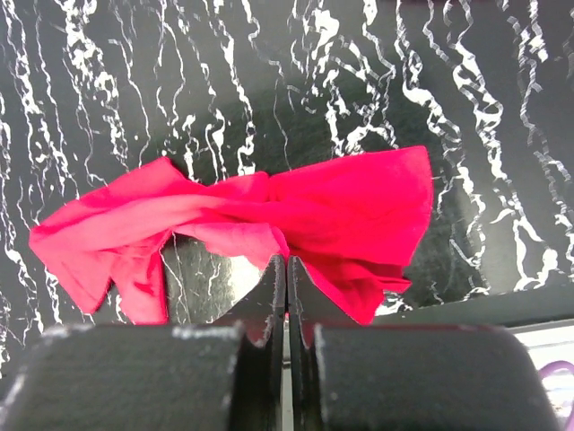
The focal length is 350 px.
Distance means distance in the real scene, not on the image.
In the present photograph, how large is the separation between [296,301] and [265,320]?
0.62 inches

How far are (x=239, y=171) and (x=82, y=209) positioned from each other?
0.712 feet

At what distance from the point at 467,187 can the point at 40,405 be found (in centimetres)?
41.6

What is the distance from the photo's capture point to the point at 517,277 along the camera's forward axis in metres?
0.370

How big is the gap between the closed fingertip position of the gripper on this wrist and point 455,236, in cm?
29.8

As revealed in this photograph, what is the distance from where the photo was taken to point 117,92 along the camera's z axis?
48.4cm

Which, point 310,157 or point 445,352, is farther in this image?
point 310,157

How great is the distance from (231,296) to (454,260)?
0.266 m

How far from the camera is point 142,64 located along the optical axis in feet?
1.559

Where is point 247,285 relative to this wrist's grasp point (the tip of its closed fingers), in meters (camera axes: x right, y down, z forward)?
(-0.053, 0.064, 0.289)

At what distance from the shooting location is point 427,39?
0.392m

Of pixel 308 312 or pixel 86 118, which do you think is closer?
pixel 308 312

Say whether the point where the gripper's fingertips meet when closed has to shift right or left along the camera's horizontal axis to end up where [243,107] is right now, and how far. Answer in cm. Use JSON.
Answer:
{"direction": "left", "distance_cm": 5.8}

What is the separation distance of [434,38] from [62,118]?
1.671 feet

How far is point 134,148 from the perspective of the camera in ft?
1.563

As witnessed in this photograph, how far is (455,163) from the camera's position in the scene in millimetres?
385

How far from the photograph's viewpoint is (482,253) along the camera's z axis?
378mm

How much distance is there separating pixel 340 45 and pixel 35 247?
1.609ft

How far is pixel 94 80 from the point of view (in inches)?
19.38

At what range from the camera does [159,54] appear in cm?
47.0

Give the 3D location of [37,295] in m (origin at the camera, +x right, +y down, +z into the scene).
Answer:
(-0.373, 0.112, 0.511)

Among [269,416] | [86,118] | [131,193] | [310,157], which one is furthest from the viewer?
[86,118]

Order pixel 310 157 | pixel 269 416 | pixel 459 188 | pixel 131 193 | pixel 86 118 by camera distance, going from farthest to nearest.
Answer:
pixel 86 118 > pixel 131 193 > pixel 310 157 > pixel 459 188 > pixel 269 416

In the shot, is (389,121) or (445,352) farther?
(389,121)

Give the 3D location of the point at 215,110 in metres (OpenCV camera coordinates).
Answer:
(-0.096, -0.139, 0.450)

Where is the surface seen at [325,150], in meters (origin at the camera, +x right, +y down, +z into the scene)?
(0.041, -0.082, 0.417)

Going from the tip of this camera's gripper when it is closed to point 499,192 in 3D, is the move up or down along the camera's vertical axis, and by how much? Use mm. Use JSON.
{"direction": "up", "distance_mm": 48}
